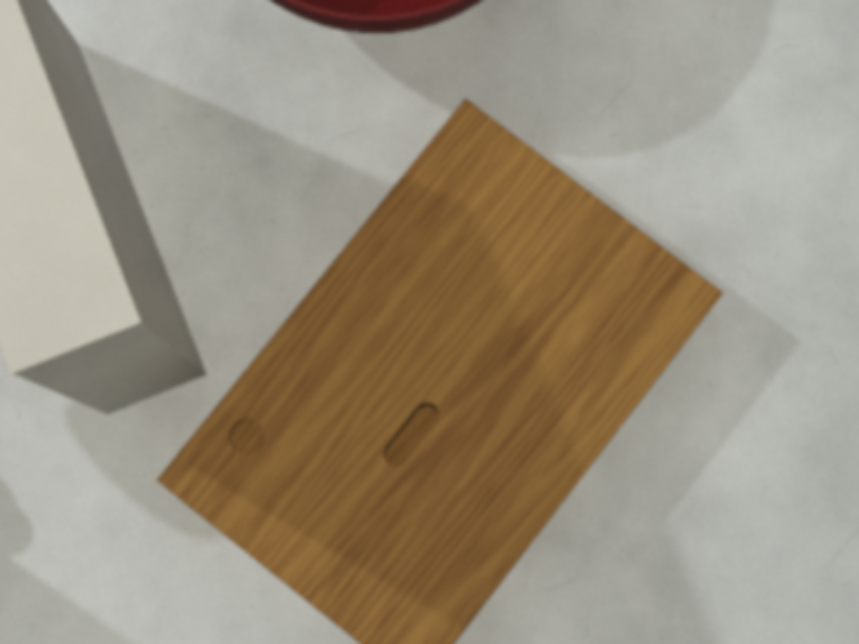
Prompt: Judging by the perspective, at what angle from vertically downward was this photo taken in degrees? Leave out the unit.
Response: 10

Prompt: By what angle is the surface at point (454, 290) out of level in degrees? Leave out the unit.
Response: 0

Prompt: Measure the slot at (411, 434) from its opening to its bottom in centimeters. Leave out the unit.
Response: 1.2

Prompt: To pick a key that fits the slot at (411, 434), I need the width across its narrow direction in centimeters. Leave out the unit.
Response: 0.8

